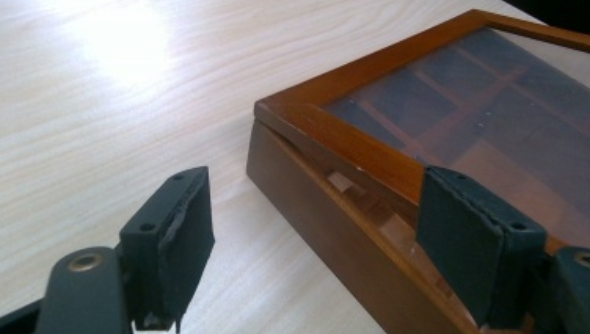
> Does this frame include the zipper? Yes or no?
no
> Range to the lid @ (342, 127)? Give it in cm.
18 centimetres
